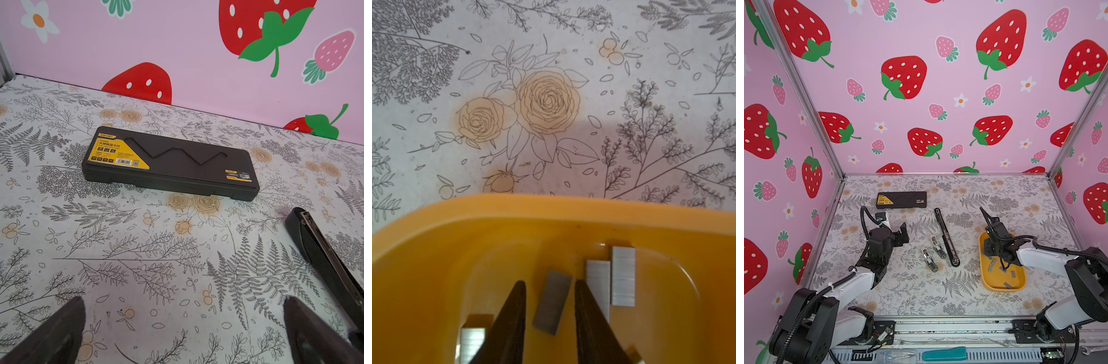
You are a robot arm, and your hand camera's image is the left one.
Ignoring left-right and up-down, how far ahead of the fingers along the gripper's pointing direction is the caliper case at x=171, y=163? 22 centimeters
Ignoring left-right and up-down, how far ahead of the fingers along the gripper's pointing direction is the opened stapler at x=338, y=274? 10 centimeters
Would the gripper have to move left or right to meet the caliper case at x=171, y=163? Left
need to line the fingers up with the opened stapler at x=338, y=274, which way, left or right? Right
